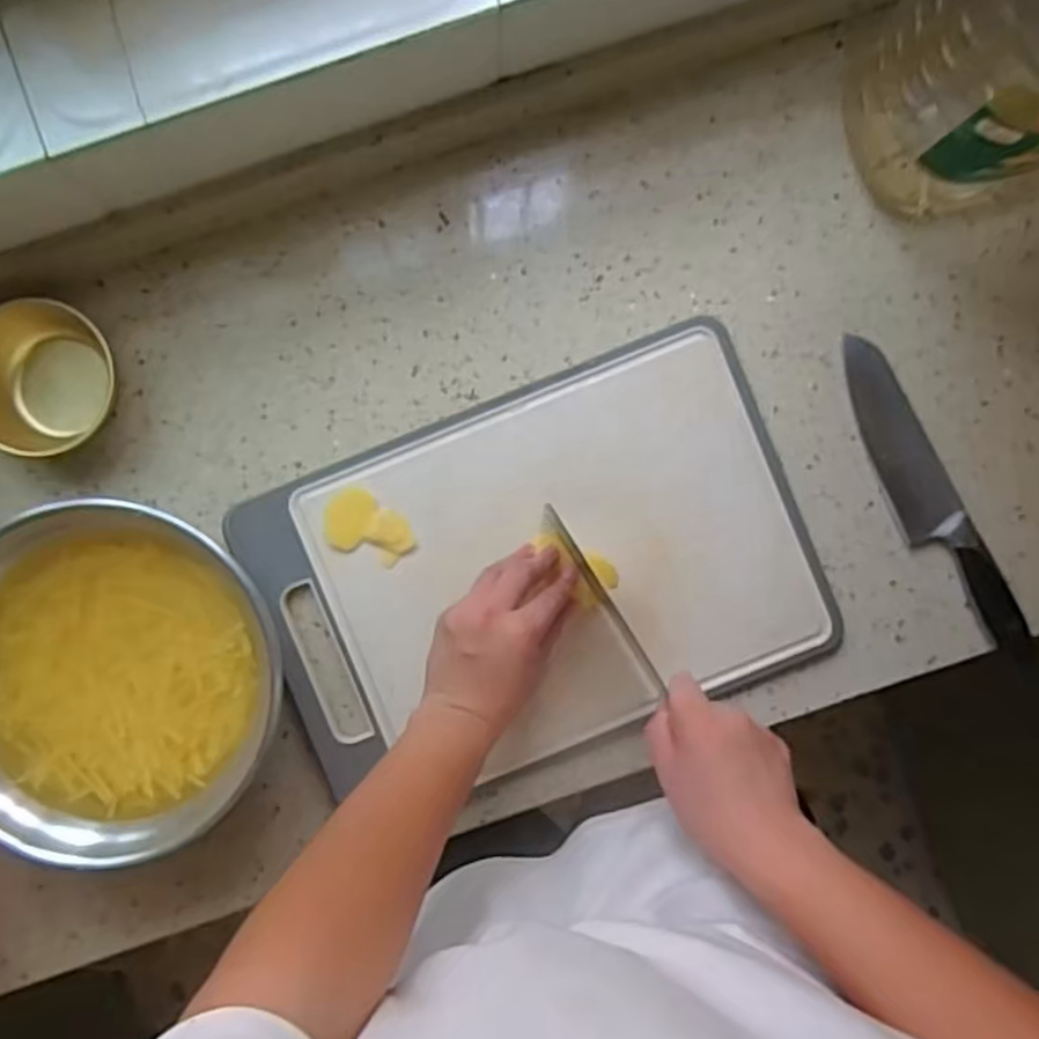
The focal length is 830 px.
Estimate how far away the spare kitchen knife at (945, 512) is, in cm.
66.7
